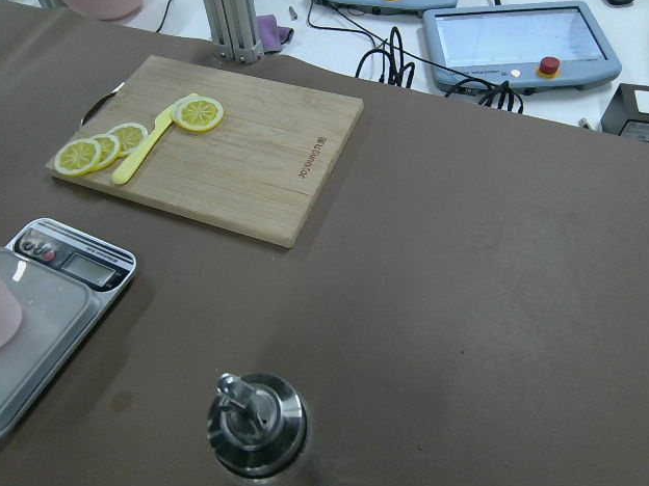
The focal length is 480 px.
### What's the depth of point x=100, y=382 in this frame?
440 mm

### does point x=22, y=446 sit further than 200 mm away from the lens
yes

### Point x=31, y=80 or point x=101, y=471: which one is nearer the camera?
point x=101, y=471

### How far is point x=488, y=443 to point x=114, y=184?
473 mm

### Give me the range from the camera to point x=114, y=184.
558 mm

### depth of point x=415, y=200
544 mm

### Estimate, in the real 3D scene, the distance from point x=415, y=200 to point x=22, y=446.
445 mm

### Report the depth value at point x=488, y=443.
394 mm

